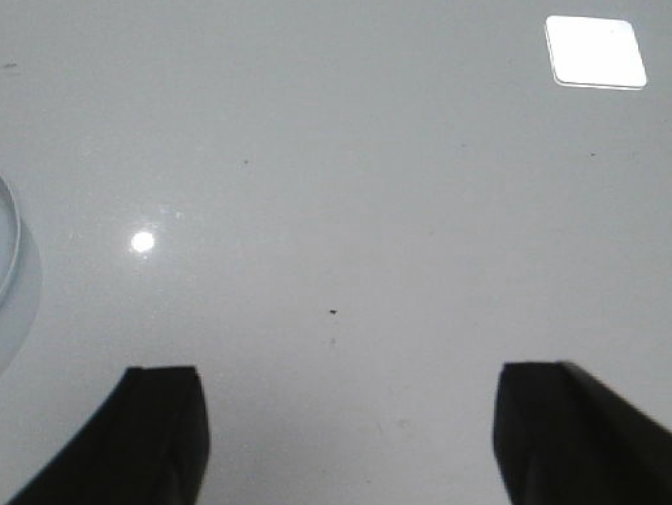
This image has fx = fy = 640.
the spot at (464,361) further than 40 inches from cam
Nope
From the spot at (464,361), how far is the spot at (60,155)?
Around 12.1 inches
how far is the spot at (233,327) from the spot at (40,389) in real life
Around 4.4 inches
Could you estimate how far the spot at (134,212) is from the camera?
Around 16.9 inches
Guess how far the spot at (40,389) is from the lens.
Around 14.5 inches
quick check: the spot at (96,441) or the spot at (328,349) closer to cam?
The spot at (96,441)
